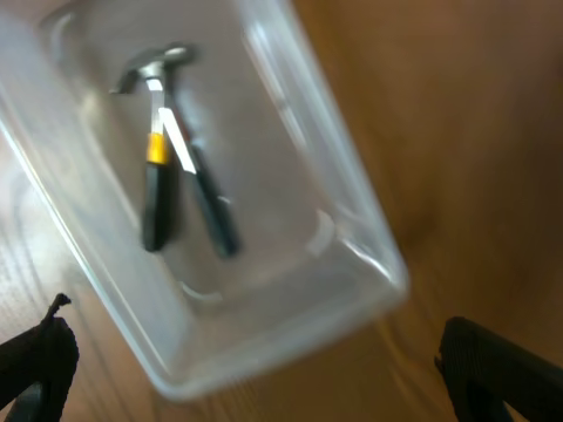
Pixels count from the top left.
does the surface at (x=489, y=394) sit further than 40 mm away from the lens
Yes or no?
yes
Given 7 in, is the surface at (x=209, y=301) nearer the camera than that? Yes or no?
no
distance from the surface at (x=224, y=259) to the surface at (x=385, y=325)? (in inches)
6.5 in
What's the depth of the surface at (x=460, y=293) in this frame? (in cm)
37.3 cm
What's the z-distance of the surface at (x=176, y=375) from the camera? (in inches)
10.3 in
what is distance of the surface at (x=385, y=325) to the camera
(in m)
0.370 m
